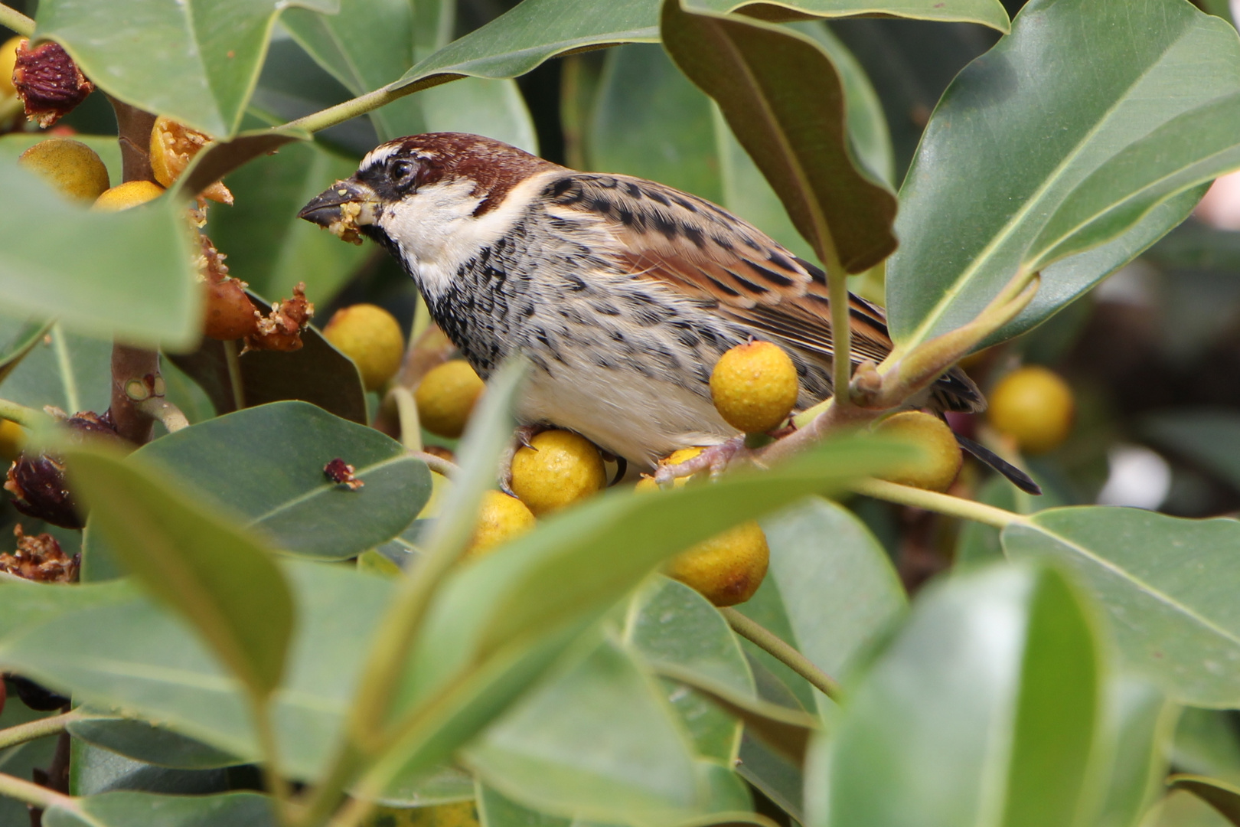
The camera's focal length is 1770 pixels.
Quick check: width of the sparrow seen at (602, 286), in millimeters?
48

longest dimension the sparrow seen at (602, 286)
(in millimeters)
145

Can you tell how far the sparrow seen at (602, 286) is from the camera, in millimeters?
328

